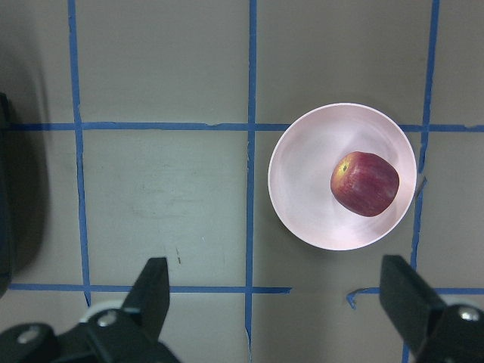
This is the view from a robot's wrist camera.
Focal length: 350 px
The pink plate at (335, 130) would end up on which side, right or left, if the picture were turned through 180°?
1) right
2) left
2)
Would the test x < width / 2 evaluate to true for the pink plate at (335, 130)?
1) no
2) yes
1)
If the apple were slid sideways to the farther side edge of the photo, which edge would it reach, right or left?
1) left
2) right
1)
